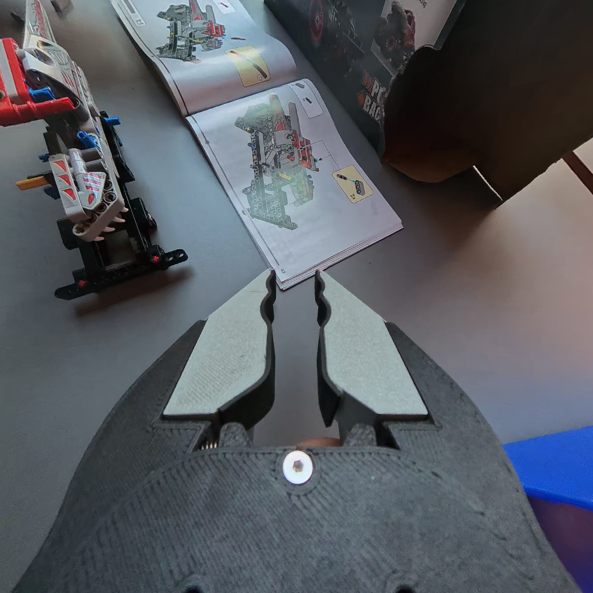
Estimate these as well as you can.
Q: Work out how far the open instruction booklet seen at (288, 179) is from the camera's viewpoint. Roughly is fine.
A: 9 inches
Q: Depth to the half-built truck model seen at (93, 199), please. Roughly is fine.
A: 5 inches
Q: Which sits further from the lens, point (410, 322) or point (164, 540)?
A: point (410, 322)
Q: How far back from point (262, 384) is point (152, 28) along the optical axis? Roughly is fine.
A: 8 inches
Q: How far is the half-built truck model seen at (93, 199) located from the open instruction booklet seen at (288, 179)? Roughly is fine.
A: 6 inches
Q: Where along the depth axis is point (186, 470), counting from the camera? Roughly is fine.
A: 2 inches
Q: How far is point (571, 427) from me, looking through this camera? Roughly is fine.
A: 7 inches
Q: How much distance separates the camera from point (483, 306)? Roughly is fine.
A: 8 inches
